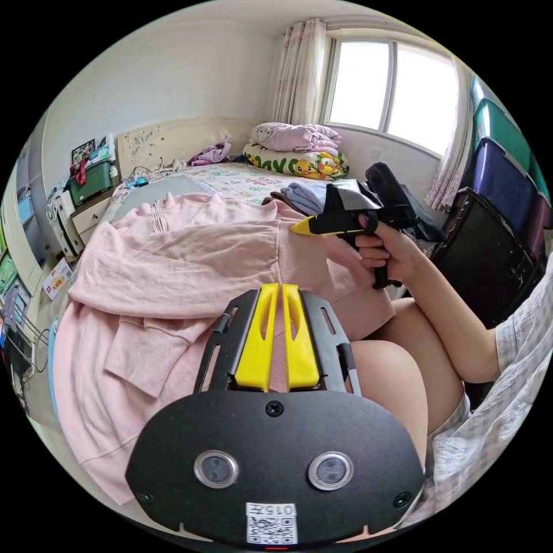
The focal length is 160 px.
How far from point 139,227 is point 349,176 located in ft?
6.099

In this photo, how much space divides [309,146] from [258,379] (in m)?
1.463

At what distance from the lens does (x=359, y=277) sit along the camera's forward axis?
0.277 metres

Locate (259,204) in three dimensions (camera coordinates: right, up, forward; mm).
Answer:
(-75, 294, 569)

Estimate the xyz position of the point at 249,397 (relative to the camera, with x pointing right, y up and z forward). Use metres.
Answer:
(-0.011, -0.041, 0.049)

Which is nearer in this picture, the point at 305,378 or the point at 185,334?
the point at 305,378

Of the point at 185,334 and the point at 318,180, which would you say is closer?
the point at 185,334

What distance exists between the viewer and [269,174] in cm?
109.5

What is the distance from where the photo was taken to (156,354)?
0.147m

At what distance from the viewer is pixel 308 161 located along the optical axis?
104.9 cm

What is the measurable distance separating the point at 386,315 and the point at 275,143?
1627 millimetres

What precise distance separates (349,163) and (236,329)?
196.2 centimetres

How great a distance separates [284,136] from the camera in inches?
41.32

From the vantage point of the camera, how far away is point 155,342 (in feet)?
0.518

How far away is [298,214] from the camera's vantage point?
1.369 feet

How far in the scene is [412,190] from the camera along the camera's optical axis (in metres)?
1.032

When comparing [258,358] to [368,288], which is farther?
[368,288]

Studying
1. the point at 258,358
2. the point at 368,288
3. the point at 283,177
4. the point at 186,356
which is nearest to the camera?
the point at 258,358

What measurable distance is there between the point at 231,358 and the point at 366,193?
561 millimetres

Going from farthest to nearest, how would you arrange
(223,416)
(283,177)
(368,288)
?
(283,177), (368,288), (223,416)

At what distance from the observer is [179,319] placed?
0.618ft

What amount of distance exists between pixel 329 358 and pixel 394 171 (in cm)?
181.6

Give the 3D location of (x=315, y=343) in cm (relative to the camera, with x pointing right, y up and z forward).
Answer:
(1.8, -3.1, 7.6)
